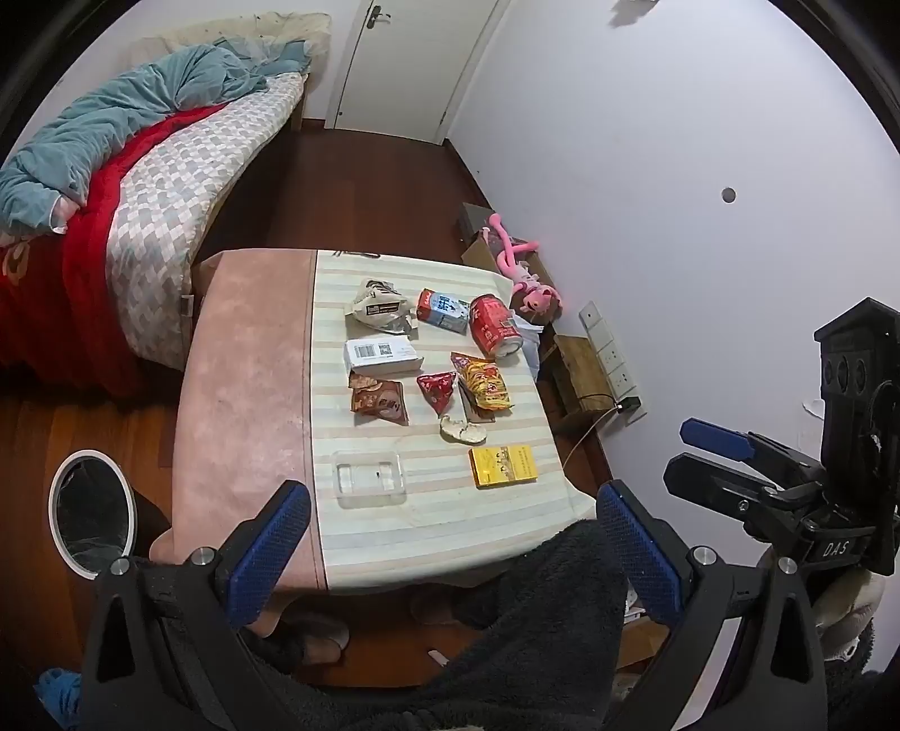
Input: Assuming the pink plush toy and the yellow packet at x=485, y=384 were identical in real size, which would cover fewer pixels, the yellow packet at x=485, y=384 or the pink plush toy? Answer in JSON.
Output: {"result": "the pink plush toy"}
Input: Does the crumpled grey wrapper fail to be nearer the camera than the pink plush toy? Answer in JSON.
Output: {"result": "no"}
